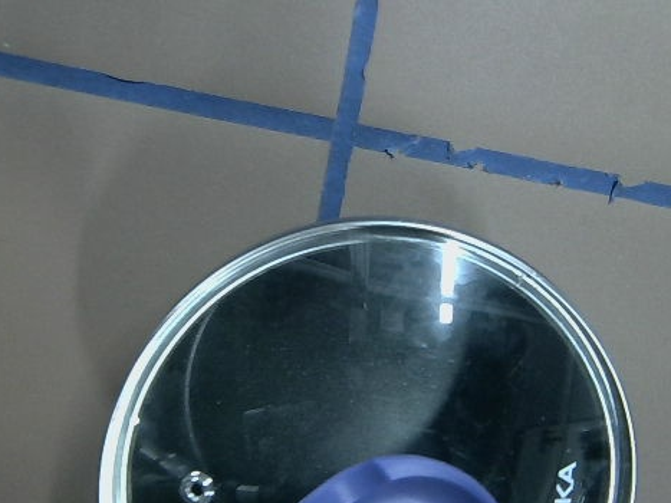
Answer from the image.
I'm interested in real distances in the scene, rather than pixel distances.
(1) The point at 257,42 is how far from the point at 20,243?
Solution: approx. 134 mm
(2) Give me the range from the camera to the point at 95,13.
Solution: approx. 282 mm
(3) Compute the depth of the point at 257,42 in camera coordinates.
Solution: approx. 288 mm
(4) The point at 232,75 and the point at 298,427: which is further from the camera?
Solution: the point at 232,75
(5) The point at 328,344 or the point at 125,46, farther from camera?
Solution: the point at 125,46
